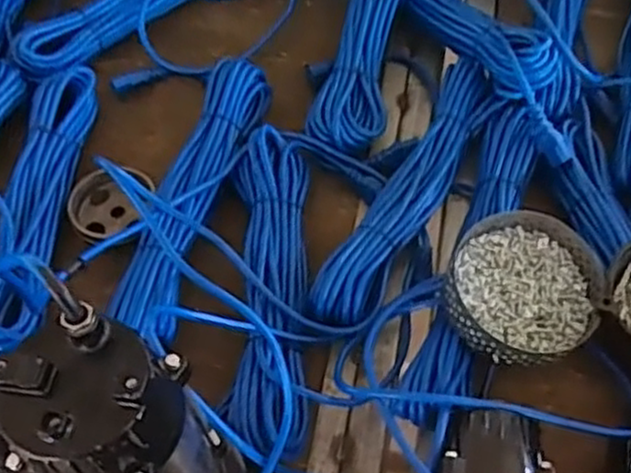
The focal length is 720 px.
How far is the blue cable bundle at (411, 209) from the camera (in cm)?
71.2
